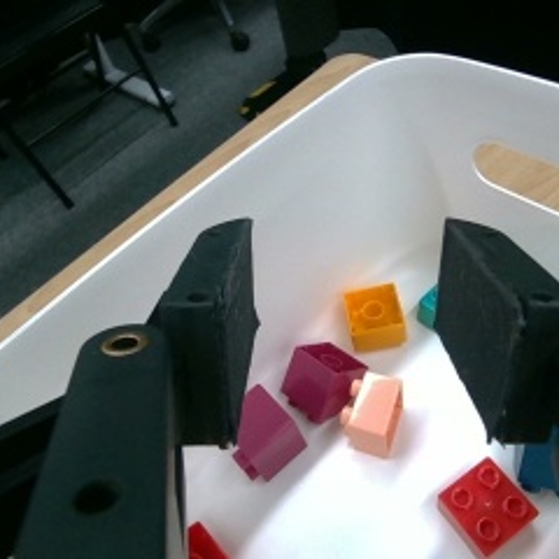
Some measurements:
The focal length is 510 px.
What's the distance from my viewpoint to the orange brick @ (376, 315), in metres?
0.301m.
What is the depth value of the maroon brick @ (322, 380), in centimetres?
26.7cm.
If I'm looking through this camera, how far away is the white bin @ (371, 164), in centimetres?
26.3cm.
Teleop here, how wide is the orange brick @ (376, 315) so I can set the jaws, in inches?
1.3in.
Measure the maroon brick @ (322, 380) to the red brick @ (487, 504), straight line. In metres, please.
0.097m.
